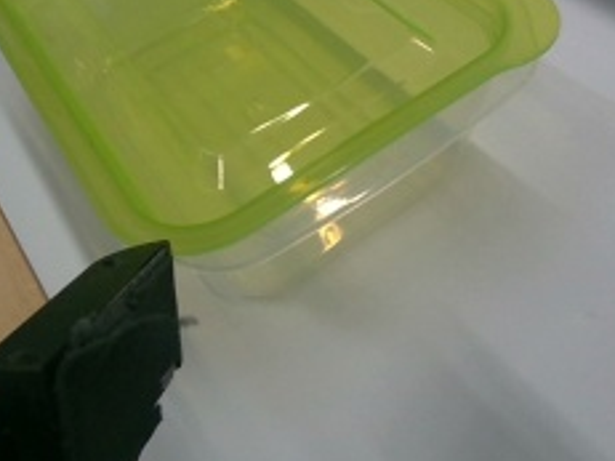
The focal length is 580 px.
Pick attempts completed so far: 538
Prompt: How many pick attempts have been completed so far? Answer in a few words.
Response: 538 pick attempts

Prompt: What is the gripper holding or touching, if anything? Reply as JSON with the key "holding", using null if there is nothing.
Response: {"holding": null}

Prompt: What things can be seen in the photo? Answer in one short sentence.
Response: A clear plastic container with a green lid sits on a white surface, with a dark gripper part at the edge and a bit of brown surface at the left.

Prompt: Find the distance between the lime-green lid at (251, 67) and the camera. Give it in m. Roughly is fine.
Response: 0.20

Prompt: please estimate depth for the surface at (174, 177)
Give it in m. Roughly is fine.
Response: 0.17

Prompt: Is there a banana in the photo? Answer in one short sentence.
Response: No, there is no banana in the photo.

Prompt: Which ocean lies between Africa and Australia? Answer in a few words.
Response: The Indian Ocean

